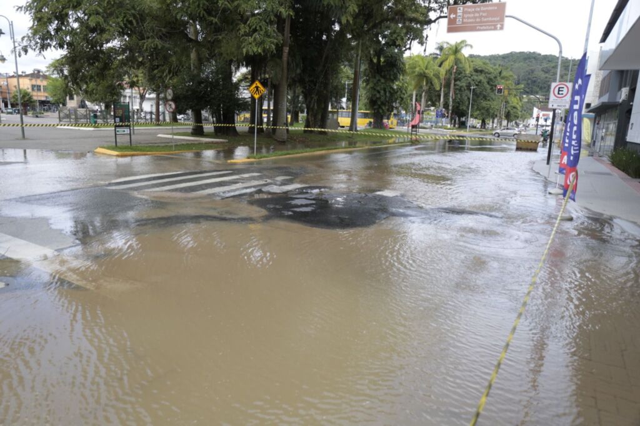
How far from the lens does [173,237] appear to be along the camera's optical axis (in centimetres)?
746

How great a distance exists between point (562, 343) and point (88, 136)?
28.8m

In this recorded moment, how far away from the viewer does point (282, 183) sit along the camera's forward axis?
520 inches

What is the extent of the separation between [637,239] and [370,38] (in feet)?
79.0

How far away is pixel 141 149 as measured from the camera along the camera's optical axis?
1958 cm

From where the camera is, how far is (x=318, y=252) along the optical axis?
712 cm

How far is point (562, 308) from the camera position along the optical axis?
538 cm

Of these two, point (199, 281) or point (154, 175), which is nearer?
point (199, 281)

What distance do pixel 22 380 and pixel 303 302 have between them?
268 centimetres

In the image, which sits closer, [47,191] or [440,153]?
[47,191]

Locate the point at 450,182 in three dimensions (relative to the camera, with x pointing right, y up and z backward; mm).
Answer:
(4230, 1004, -15039)

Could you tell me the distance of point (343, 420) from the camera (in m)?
3.24

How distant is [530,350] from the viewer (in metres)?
4.37

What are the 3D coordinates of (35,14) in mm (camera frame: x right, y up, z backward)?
(-11725, 8191, -19125)

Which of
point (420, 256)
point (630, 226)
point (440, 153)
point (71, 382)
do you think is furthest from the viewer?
point (440, 153)

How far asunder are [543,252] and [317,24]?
2431cm

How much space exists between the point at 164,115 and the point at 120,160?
4304 centimetres

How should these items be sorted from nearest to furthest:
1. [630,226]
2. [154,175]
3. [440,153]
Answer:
[630,226] → [154,175] → [440,153]

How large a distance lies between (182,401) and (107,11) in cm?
1998

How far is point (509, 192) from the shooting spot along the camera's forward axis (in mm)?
13531

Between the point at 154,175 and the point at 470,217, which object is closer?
the point at 470,217

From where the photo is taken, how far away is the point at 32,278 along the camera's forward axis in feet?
18.4

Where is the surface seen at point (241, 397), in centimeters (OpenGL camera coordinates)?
(-59, -138, -346)
